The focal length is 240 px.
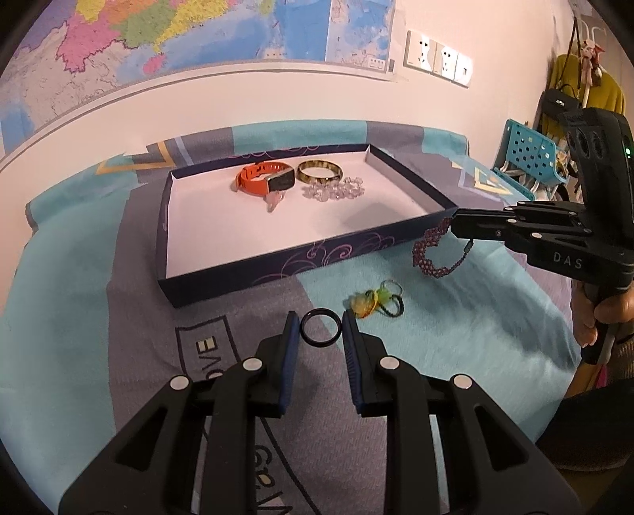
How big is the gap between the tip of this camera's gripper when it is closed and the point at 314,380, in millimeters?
42

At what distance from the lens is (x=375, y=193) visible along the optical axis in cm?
29.7

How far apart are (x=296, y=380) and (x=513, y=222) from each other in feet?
0.572

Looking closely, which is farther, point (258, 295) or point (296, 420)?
point (258, 295)

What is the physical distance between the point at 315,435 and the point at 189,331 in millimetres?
108

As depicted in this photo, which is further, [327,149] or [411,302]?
[327,149]

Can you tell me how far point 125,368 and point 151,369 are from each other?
2.4cm

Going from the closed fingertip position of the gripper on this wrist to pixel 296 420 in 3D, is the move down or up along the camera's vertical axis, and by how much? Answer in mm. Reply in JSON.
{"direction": "down", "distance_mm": 60}

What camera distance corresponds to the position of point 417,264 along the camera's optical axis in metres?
0.202

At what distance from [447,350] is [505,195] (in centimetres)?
39.9

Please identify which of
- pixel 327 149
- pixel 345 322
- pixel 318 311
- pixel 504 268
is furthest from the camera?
pixel 327 149

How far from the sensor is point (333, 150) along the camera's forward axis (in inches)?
13.20

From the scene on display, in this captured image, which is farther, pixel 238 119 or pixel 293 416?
pixel 238 119

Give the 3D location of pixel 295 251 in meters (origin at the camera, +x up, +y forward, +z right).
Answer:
(0.003, 0.173, -0.017)

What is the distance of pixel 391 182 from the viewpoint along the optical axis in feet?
1.074

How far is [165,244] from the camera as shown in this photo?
6.77 inches

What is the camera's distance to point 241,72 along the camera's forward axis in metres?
0.282

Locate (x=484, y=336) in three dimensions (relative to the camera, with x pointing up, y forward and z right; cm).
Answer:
(-6.8, 16.2, 13.8)

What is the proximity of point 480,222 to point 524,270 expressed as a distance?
16.4 cm

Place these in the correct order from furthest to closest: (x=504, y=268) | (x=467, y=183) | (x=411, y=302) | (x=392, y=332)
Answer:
(x=467, y=183), (x=504, y=268), (x=411, y=302), (x=392, y=332)

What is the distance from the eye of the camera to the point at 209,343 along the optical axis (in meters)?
0.144

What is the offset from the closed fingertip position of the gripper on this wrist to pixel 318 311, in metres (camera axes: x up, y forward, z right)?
(0.004, 0.003, 0.000)

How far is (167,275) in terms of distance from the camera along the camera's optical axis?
0.175 m

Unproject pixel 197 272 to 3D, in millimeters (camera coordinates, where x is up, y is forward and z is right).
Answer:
(-11, 146, -80)

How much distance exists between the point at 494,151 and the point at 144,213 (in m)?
1.046

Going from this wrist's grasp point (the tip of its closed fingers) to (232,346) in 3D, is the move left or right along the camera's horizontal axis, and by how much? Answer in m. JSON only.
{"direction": "left", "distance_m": 0.057}

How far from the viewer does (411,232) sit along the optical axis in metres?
0.227
